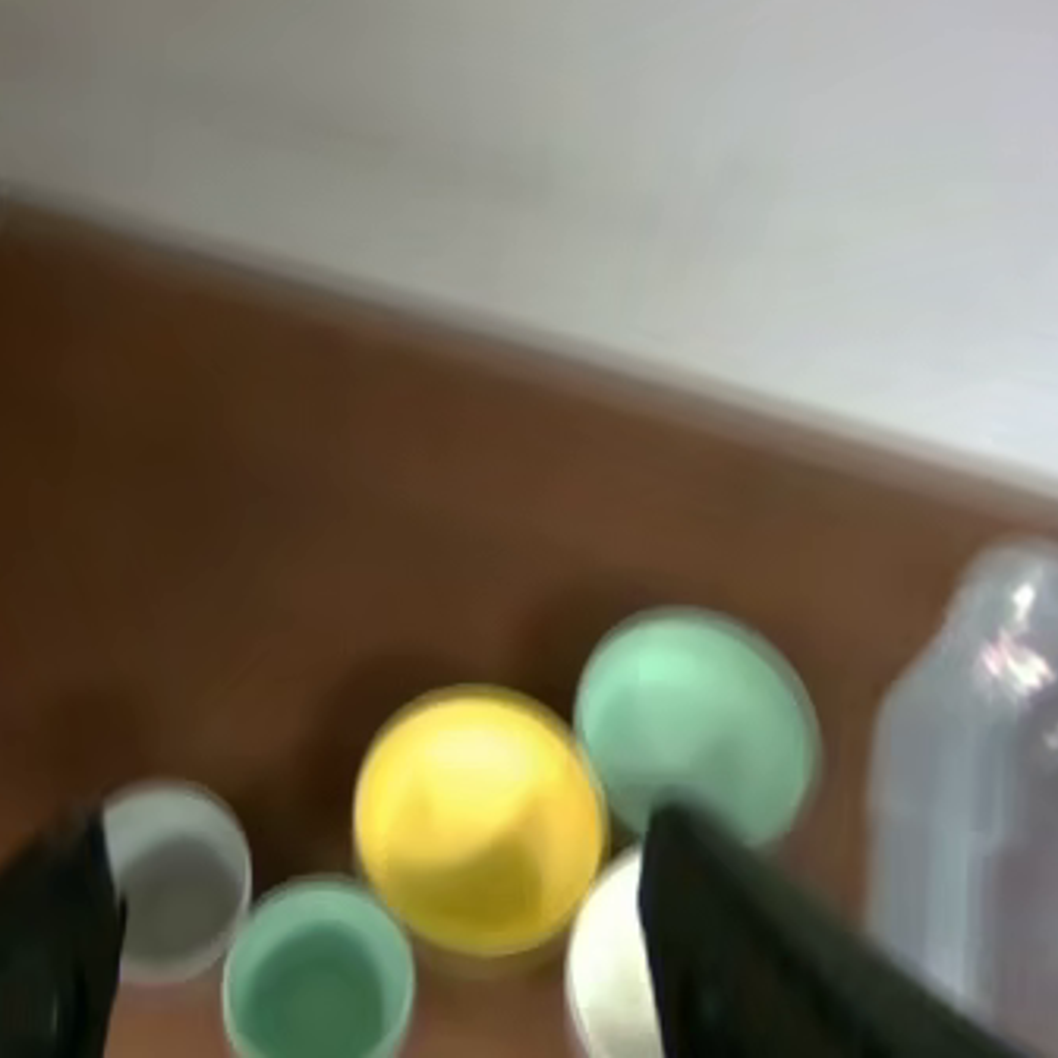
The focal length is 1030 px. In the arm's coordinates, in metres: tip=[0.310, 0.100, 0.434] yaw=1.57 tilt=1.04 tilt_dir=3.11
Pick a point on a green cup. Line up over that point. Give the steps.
Green cup: at (319, 961)
Where the gripper would land: below the picture
Error right in the picture ≈ -0.012 m
Error up in the picture ≈ 0.052 m
Picture right, in the arm's axes = (cos(yaw), sin(yaw)) = (cos(1.57), sin(1.57)) = (0.001, 1.000)
Picture up, in the arm's axes = (-sin(yaw), cos(yaw)) = (-1.000, 0.001)
Move = error right × picture right + error up × picture up = -0.012 × (0.001, 1.000) + 0.052 × (-1.000, 0.001) = (-0.052, -0.012) m
Goal = tip + move = (0.310, 0.100) + (-0.052, -0.012) = (0.258, 0.088) m
Distance to move = √((-0.052)² + (-0.012)²) = 0.053 m
Already lined up (within 0.02 m)? 0.053 ≥ 0.02, so no
